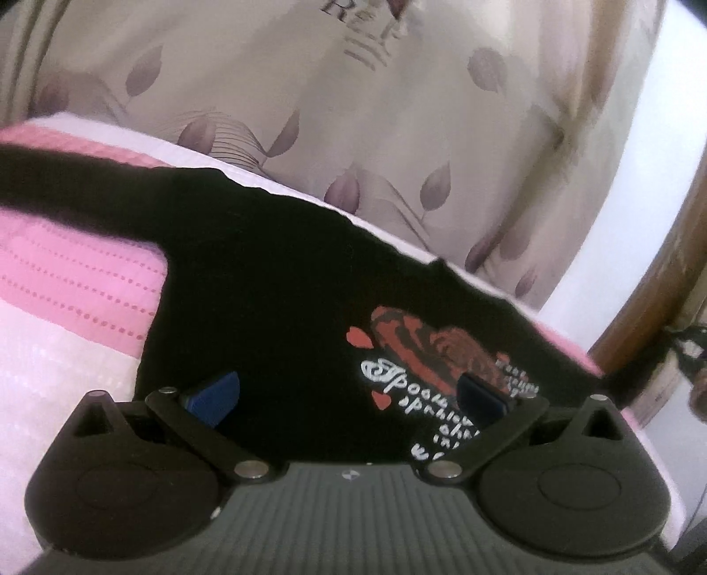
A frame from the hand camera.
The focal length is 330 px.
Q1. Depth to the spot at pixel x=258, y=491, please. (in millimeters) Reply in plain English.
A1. Roughly 51 millimeters from the viewpoint.

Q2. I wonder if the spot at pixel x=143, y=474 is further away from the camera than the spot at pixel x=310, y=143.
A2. no

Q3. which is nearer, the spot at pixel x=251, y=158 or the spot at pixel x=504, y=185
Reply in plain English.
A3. Going with the spot at pixel x=251, y=158.

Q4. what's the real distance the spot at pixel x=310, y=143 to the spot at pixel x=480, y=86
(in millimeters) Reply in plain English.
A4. Straight line: 275 millimeters.

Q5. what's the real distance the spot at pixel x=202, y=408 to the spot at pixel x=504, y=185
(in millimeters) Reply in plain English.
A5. 544 millimeters

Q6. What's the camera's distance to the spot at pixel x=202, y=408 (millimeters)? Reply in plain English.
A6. Its depth is about 94 millimeters.

